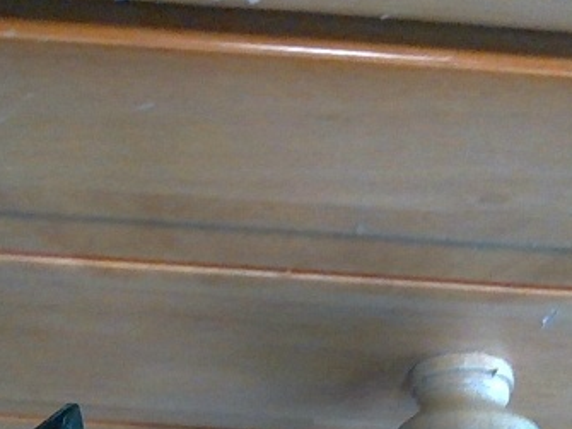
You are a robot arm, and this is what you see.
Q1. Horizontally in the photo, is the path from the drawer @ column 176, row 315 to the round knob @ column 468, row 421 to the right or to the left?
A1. right

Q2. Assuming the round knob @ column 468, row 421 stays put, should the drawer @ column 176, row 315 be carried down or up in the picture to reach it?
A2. down

